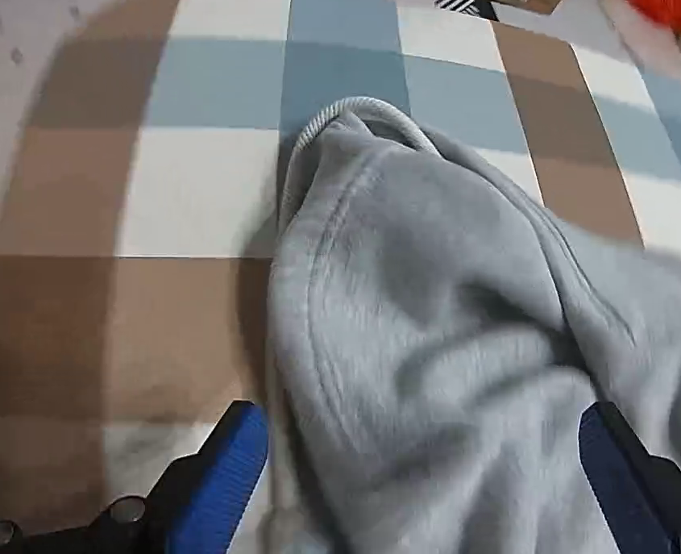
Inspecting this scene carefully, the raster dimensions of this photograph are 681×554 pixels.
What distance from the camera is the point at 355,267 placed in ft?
0.552

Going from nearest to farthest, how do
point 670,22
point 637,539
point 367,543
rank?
point 637,539 < point 367,543 < point 670,22

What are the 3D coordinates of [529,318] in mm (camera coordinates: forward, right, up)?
(169, 67, -15)

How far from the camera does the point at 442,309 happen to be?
165 mm

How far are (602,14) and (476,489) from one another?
4.343 feet

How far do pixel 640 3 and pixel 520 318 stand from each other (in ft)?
4.945

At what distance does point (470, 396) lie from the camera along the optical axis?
154 mm

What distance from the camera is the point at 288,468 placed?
0.496ft

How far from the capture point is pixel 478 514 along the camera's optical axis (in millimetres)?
135

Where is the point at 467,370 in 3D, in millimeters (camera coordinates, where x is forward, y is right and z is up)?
(157, 41, -30)

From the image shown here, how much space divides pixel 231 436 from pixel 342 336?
0.068 m

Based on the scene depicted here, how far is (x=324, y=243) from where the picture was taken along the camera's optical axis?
0.551 feet

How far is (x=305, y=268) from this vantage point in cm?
16.4

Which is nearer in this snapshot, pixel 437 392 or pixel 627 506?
pixel 627 506

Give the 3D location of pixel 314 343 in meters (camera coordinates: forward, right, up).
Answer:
(0.155, -0.008, -0.021)

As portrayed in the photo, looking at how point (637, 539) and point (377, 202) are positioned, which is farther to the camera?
point (377, 202)

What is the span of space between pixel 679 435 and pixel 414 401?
0.124m

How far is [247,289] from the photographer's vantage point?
0.584 ft

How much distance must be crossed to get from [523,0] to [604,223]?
102.7 centimetres

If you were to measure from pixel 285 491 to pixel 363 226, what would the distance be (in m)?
0.091

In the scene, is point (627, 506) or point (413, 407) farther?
point (413, 407)

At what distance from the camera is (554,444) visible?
0.150 meters

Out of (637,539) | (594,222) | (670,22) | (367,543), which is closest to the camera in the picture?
(637,539)
